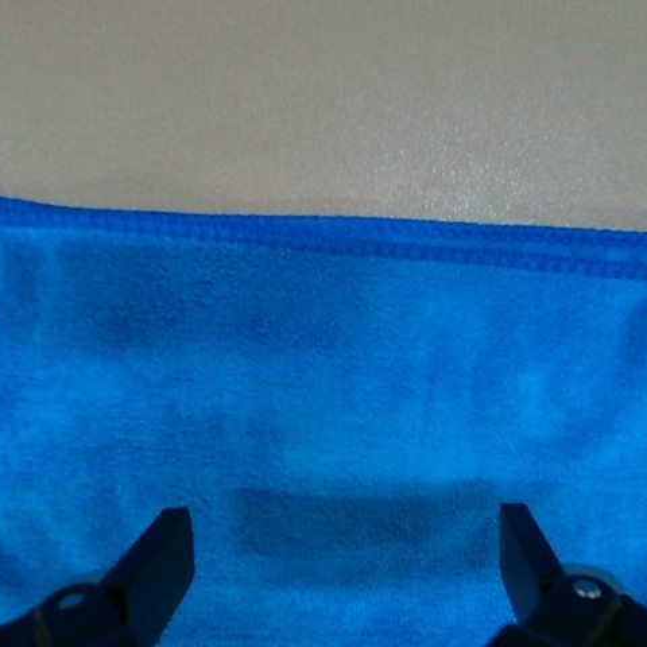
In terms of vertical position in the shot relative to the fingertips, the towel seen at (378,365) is further up.
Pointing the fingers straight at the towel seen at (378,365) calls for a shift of 0.4 in right and 1.9 in up.
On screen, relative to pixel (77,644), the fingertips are higher.
